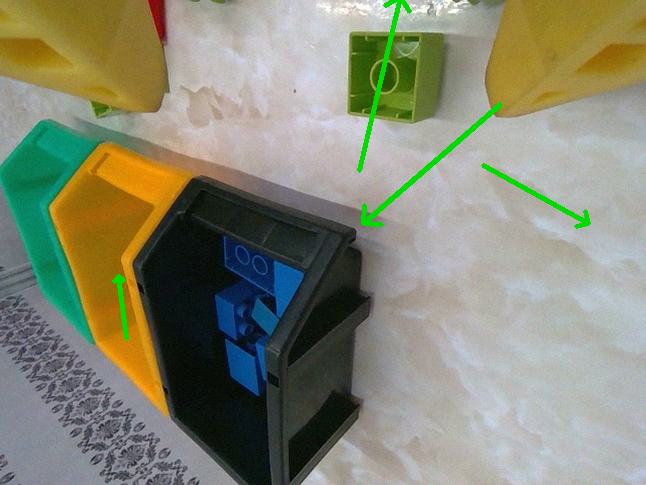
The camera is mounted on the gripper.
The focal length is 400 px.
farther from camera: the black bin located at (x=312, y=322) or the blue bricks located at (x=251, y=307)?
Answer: The blue bricks sits farther back.
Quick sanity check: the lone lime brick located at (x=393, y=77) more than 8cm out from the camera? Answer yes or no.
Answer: yes
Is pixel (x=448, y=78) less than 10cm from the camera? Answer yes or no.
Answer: no
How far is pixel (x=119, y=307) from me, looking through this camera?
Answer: Maybe 35.5cm.
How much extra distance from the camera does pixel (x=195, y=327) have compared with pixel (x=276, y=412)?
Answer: by 8.9cm
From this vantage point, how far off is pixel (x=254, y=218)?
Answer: That's 21.7cm.
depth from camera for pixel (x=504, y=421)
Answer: The depth is 20.5cm.
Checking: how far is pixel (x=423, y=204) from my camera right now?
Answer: I'd say 18.9cm.
